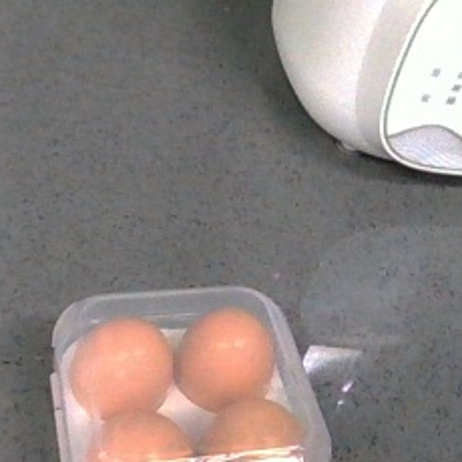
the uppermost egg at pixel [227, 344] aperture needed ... 0.043m
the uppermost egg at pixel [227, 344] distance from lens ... 0.331m
